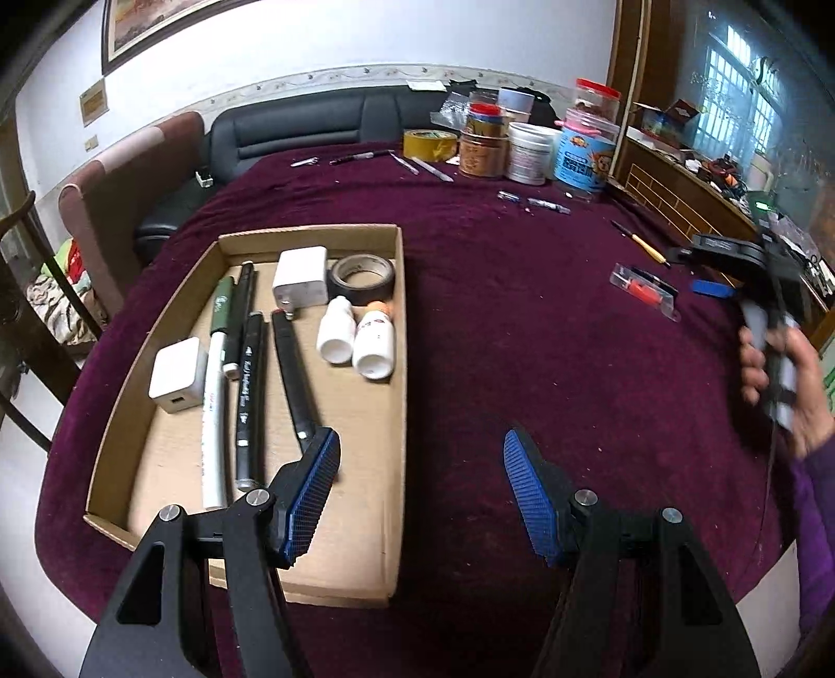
Operator: Could you estimate the x, y, z coordinates of the tape roll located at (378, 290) relative to the camera? I'd like them in meters, and the axes are x right, y up, z forward.
Robot: (-0.034, 0.052, 0.263)
Operator: pos of the white bottle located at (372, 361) relative to cam, x right, y up, z forward, in meters
Robot: (-0.030, -0.005, 0.204)
